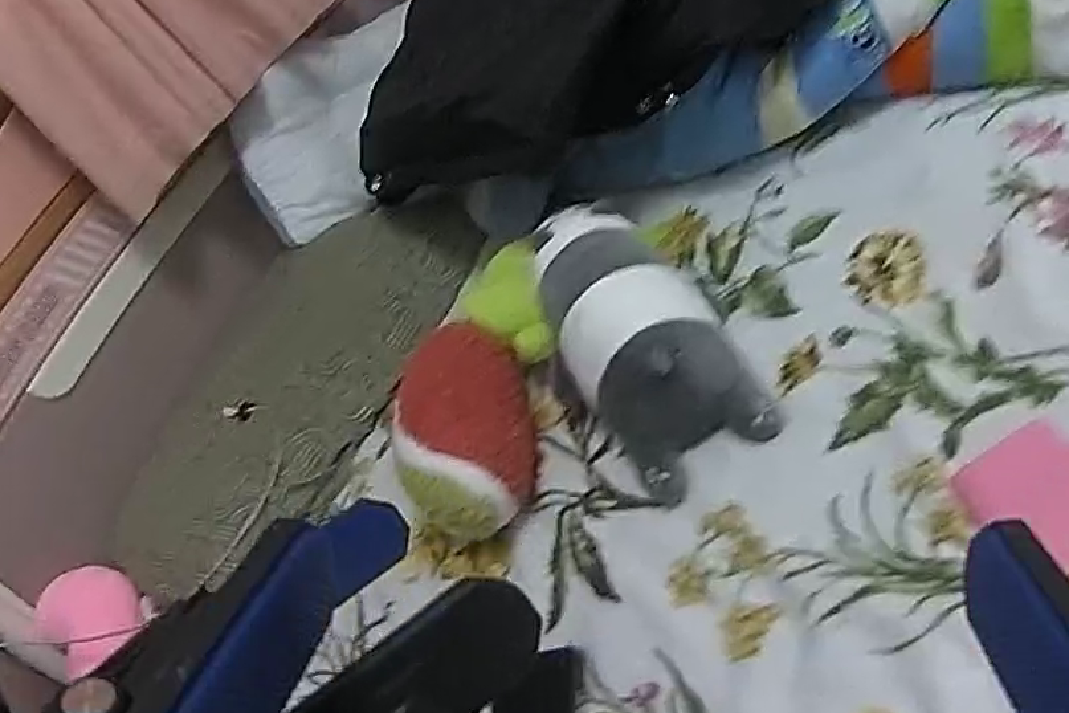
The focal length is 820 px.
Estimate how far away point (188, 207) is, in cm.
109.6
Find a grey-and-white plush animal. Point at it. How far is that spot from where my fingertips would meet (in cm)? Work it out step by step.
Where the fingertips would meet: at (661, 524), depth ≈ 12.9 cm
Grey-and-white plush animal: at (652, 361), depth ≈ 57.2 cm
Ahead = object depth - fingertip depth = 57.2 - 12.9 = 44.3 cm
Right of the fingertips ≈ -0.3 cm
Down from the fingertips ≈ 0.6 cm
Total distance = √(ahead² + right² + down²) = √(44.3² + (-0.3)² + 0.6²) = 44.3 cm
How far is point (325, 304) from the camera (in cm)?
100.8
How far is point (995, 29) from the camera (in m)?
0.661
